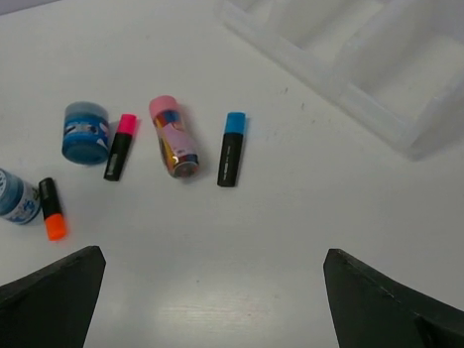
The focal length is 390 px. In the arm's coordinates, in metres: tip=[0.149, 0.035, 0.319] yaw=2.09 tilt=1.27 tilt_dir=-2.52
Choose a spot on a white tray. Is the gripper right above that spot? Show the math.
White tray: pixel (358, 35)
Going straight down, the gripper lands at: (309, 324)
Error right in the picture ~ 0.086 m
Error up in the picture ~ 0.310 m
Picture right, in the arm's axes = (cos(yaw), sin(yaw)) = (cos(2.09), sin(2.09)) = (-0.496, 0.868)
Picture up, in the arm's axes = (-sin(yaw), cos(yaw)) = (-0.868, -0.496)
Move = error right * picture right + error up * picture up = 0.086 * (-0.496, 0.868) + 0.310 * (-0.868, -0.496) = (-0.312, -0.079) m
New position = tip + move = (0.149, 0.035) + (-0.312, -0.079) = (-0.163, -0.044) m
Length of the move = sqrt((-0.312)**2 + (-0.079)**2) = 0.322 m
Lined up (within 0.02 m)? 0.322 >= 0.02, so no
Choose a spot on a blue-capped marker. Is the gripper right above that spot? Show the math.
Blue-capped marker: pixel (236, 119)
Going straight down, the gripper lands at: (309, 324)
Error right in the picture ~ -0.077 m
Error up in the picture ~ 0.265 m
Picture right, in the arm's axes = (cos(yaw), sin(yaw)) = (cos(2.09), sin(2.09)) = (-0.496, 0.868)
Picture up, in the arm's axes = (-sin(yaw), cos(yaw)) = (-0.868, -0.496)
Move = error right * picture right + error up * picture up = -0.077 * (-0.496, 0.868) + 0.265 * (-0.868, -0.496) = (-0.192, -0.198) m
New position = tip + move = (0.149, 0.035) + (-0.192, -0.198) = (-0.043, -0.163) m
Length of the move = sqrt((-0.192)**2 + (-0.198)**2) = 0.276 m
Lined up (within 0.02 m)? 0.276 >= 0.02, so no
